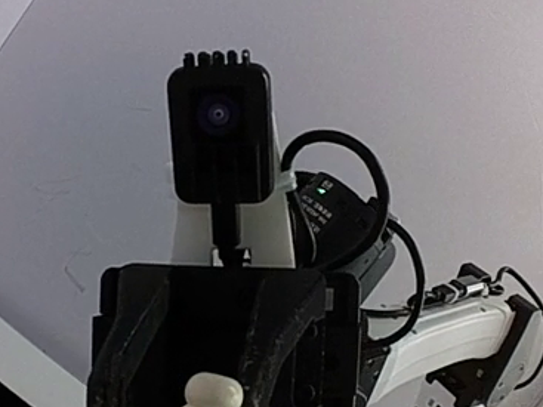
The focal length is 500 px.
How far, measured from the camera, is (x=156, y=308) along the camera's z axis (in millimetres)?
147

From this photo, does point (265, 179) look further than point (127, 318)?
Yes

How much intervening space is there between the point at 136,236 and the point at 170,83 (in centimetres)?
55.3

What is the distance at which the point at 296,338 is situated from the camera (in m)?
0.140

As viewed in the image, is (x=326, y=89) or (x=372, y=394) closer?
(x=372, y=394)

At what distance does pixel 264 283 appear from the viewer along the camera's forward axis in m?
0.161

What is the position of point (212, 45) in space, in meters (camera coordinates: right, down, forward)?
(-0.079, -0.223, 0.681)

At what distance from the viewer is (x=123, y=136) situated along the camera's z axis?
68.4 cm

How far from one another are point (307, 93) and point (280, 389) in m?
0.573

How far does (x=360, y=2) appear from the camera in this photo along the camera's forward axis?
26.83 inches

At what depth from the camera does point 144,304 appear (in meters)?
0.143

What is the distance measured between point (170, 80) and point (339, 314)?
107 mm

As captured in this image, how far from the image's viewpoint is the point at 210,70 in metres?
0.168

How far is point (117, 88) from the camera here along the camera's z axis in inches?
26.78

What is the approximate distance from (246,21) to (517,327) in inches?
20.45

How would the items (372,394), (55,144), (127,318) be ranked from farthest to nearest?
(55,144) > (372,394) > (127,318)

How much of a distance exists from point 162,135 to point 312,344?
1.841ft

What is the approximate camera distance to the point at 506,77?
0.695 meters

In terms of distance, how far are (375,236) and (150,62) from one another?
52.9cm

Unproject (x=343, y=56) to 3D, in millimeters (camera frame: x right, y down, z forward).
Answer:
(105, -204, 686)

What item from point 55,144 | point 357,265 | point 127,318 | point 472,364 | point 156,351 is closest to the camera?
point 127,318

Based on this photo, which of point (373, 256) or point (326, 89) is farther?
point (326, 89)

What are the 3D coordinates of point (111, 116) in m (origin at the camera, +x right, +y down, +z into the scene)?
(-0.224, -0.126, 0.682)
